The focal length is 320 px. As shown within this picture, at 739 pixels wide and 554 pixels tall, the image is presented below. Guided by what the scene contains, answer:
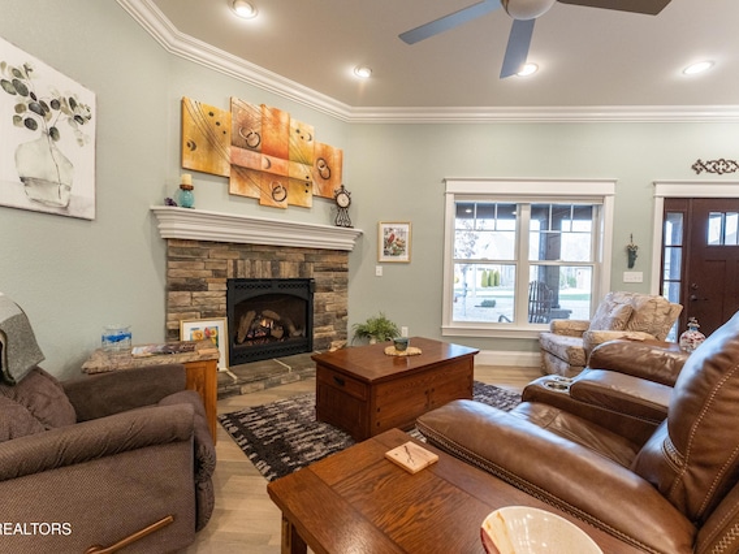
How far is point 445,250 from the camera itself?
12.4 ft

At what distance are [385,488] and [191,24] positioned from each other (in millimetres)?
3313

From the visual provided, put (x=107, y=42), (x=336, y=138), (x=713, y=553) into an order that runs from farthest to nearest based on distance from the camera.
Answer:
1. (x=336, y=138)
2. (x=107, y=42)
3. (x=713, y=553)

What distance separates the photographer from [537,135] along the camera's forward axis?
363cm

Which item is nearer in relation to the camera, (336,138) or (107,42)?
(107,42)

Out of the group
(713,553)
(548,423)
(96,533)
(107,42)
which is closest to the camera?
(713,553)

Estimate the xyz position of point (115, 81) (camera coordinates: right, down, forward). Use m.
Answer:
(-1.70, -1.31, 2.18)

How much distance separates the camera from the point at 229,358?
3.09 meters

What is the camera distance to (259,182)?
124 inches

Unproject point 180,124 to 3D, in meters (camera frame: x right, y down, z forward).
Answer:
(-1.57, -1.26, 2.70)

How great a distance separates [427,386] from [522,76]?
2.93 meters

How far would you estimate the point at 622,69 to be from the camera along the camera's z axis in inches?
113

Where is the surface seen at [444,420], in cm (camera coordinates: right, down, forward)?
(25, 47, 106)

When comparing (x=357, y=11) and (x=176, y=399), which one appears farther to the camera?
(x=357, y=11)

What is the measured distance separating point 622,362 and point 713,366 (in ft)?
3.78

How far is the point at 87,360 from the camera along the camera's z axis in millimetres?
1876

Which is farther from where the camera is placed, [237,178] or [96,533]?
[237,178]

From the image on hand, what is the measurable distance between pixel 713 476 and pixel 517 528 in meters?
0.43

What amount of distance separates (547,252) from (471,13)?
9.08 ft

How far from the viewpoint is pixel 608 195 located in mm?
3549

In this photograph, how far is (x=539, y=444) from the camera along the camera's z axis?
898 millimetres

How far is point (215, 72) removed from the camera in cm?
286

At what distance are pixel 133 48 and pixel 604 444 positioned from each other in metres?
3.62
